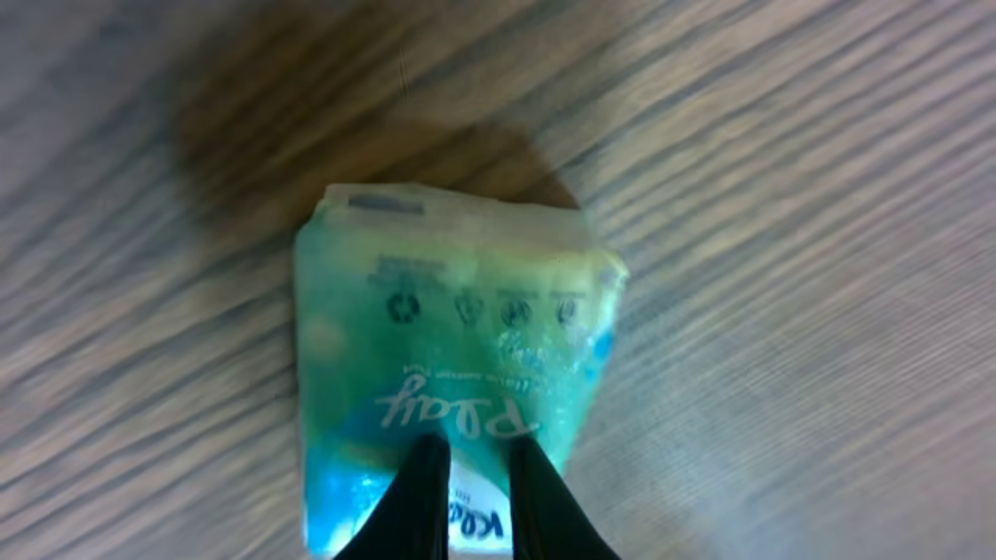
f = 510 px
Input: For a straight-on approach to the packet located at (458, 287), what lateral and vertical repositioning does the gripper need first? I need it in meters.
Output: left by 0.006, up by 0.035
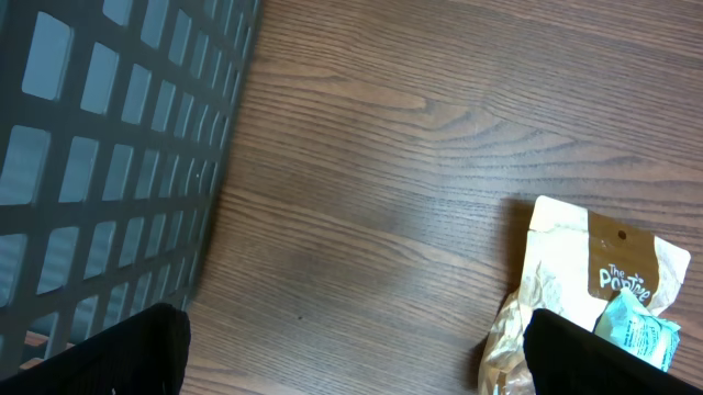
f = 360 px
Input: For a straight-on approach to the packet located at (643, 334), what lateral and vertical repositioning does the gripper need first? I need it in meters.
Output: right by 0.195, down by 0.113
